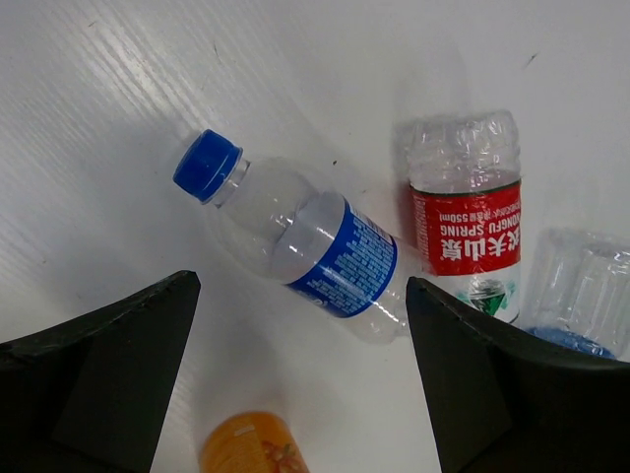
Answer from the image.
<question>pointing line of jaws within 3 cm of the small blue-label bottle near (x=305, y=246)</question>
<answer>yes</answer>
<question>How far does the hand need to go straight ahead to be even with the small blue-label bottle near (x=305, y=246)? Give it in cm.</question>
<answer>3.1</answer>
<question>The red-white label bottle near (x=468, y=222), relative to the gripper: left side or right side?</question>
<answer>right</answer>
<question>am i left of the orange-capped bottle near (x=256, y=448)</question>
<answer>no</answer>
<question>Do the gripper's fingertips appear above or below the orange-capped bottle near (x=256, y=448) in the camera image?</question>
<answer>above</answer>
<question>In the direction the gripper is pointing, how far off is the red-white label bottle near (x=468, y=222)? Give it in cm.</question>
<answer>6.1</answer>
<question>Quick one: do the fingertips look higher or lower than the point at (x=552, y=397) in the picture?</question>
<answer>higher</answer>
